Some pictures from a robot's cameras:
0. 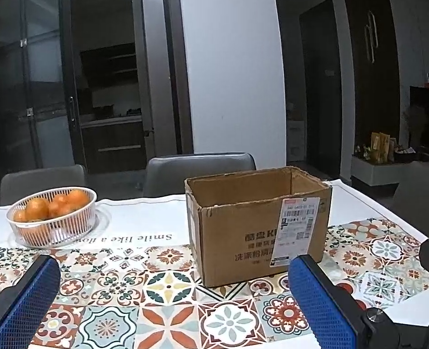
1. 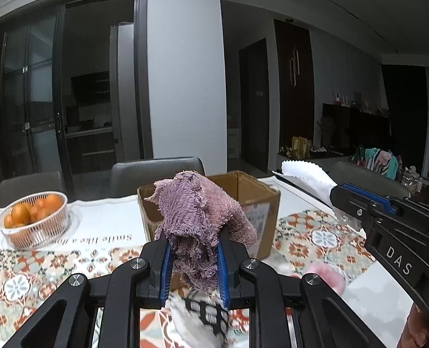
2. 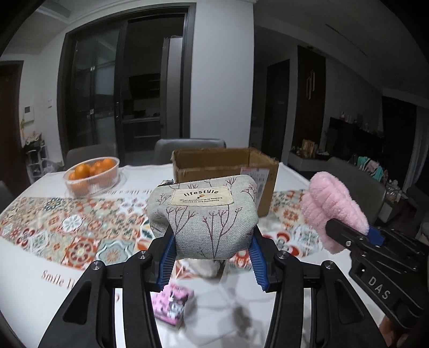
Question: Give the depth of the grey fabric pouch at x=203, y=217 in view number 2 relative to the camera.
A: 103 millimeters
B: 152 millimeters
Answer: A

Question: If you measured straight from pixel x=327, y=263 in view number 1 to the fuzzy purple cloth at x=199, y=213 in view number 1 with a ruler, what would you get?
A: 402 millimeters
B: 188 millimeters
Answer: A

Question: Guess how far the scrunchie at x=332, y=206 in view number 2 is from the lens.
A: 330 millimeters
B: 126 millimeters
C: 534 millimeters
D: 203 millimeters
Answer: B

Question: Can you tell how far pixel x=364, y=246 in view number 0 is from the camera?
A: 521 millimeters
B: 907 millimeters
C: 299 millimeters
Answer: A

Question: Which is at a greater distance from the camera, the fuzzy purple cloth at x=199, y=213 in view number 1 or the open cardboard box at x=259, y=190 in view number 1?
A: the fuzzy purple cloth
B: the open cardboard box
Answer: B

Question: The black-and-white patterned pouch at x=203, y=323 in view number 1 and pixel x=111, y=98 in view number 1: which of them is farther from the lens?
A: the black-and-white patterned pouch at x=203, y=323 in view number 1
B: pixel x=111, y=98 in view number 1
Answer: B

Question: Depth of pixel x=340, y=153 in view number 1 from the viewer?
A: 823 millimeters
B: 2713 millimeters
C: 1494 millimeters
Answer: B

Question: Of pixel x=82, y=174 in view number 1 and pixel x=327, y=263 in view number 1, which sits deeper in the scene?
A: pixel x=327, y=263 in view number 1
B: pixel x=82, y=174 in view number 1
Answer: B

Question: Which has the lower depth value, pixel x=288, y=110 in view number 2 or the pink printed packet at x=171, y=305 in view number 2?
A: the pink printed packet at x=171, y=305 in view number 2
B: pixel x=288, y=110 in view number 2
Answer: A

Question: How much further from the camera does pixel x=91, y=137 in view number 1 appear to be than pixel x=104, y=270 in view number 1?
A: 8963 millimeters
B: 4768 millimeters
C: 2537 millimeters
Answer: C

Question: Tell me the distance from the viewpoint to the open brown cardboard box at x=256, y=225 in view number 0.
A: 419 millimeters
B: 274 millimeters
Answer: A

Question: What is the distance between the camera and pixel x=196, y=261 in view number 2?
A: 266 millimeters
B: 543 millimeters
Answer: A

